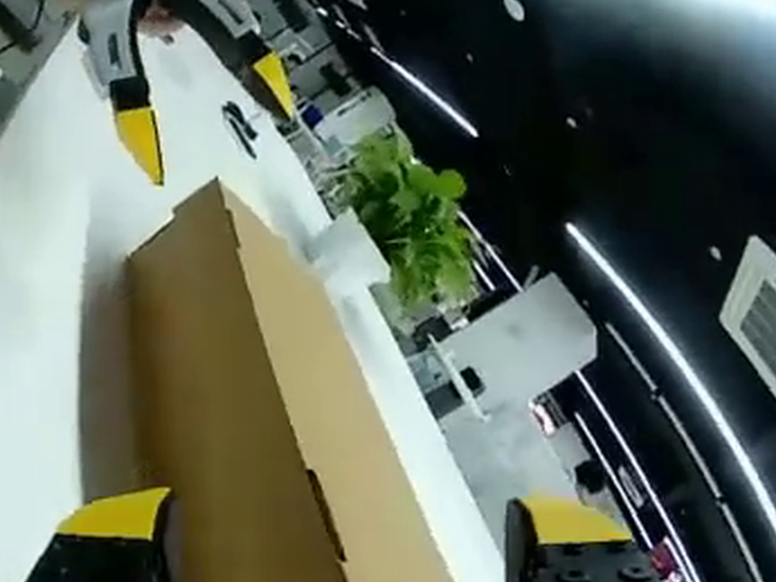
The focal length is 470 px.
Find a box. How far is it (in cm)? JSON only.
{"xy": [313, 567], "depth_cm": 15.6}
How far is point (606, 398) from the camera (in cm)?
451.9
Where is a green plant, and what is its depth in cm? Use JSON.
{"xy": [403, 201], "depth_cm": 82.6}
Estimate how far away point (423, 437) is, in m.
0.946
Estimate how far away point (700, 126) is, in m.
1.828
